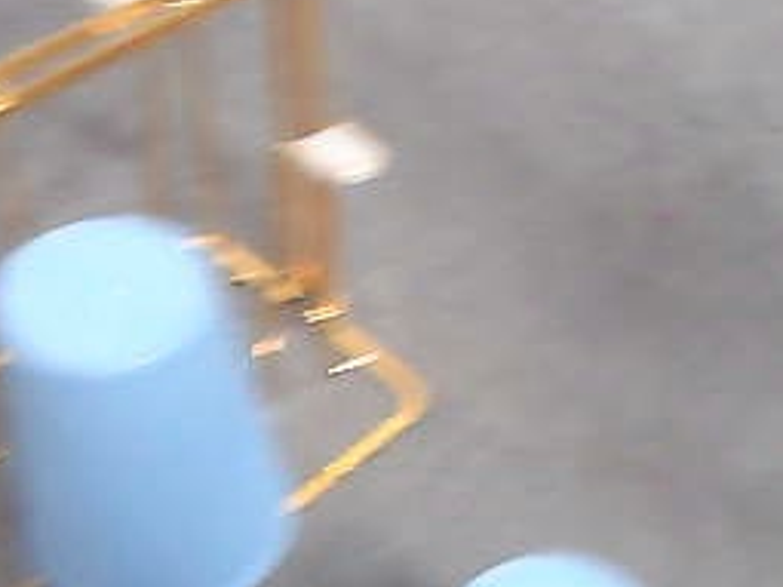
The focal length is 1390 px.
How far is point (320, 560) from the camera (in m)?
0.495
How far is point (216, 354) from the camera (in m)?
0.378
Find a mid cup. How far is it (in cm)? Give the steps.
Pixel: (130, 419)
Opposite edges: (11, 460), (255, 386)
Size in pixels = √((255 - 11)² + (460 - 386)²) = 255 px
True size ≈ 6.9 cm
Distance = focal length × true size / size in pixels = 1390 × 6.9 / 255 = 37.6 cm
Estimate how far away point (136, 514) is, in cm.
38.8
